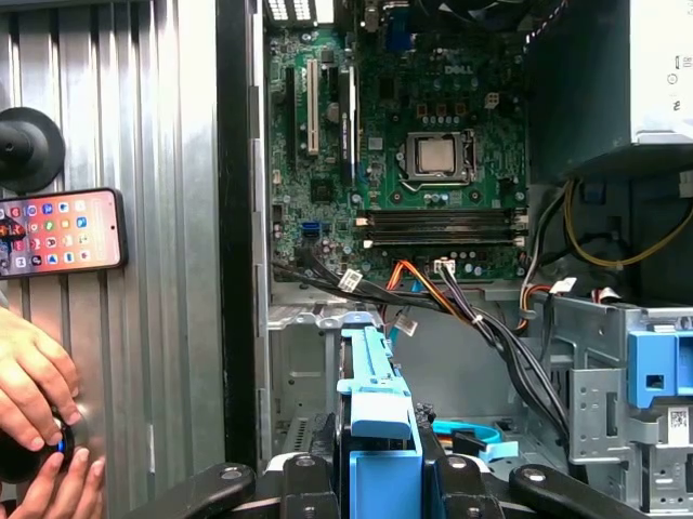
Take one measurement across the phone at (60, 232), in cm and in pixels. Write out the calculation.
Physical size ≈ 7.6 cm
Edges: (57, 194), (64, 272)
Size in pixels = √((64 − 57)² + (272 − 194)²) = 78 px
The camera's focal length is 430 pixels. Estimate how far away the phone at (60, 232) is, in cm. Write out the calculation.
Depth = focal length × physical size / size in pixels = 430 × 7.6 / 78 = 41.9 cm
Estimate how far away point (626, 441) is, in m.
0.269
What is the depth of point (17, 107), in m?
0.420
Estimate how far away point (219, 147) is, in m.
0.251
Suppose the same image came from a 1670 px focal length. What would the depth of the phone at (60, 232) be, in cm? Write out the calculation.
Depth = focal length × physical size / size in pixels = 1670 × 7.6 / 78 = 162.7 cm
